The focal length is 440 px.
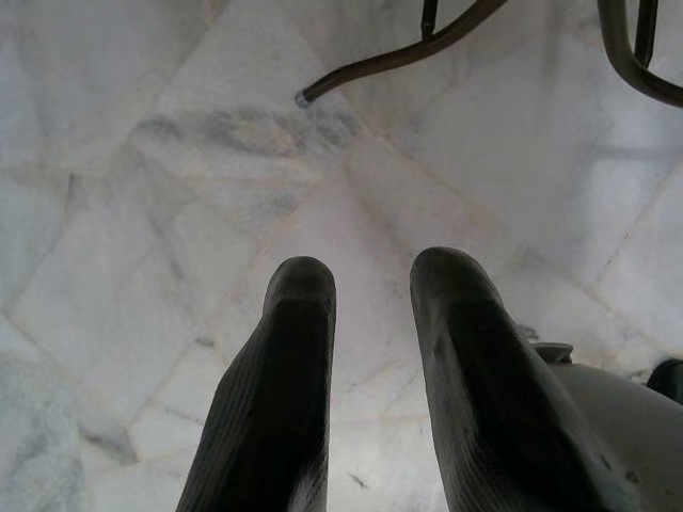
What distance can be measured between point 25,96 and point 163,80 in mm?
309

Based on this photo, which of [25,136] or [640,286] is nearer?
[640,286]

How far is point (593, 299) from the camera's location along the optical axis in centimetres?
61.1

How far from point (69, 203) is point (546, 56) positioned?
2.705ft

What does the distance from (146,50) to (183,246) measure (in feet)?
1.210

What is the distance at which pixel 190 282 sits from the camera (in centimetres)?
71.2

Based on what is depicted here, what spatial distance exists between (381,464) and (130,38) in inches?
33.37

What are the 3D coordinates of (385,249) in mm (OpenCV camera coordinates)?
(62, -10, 659)

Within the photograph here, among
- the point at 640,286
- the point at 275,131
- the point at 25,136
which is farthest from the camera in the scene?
the point at 25,136

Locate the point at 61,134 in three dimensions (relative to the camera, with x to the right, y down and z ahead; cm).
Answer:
(-52.3, -22.4, 80.1)

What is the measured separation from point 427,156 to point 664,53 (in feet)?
1.173

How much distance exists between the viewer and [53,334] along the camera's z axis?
75.5 cm

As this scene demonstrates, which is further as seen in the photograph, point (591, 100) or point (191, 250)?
point (191, 250)

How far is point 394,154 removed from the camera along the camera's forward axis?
66.6 centimetres

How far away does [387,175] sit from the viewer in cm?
66.5

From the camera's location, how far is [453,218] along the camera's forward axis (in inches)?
25.44

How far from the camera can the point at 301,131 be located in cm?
69.2

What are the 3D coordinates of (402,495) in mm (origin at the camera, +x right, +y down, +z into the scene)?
(86, 352, 637)

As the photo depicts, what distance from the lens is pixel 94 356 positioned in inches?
29.06

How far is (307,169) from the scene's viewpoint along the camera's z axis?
687 millimetres

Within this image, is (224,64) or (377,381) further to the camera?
(224,64)

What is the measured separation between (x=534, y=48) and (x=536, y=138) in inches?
5.31

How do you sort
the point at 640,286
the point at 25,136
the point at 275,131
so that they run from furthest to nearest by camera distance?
the point at 25,136 > the point at 275,131 > the point at 640,286
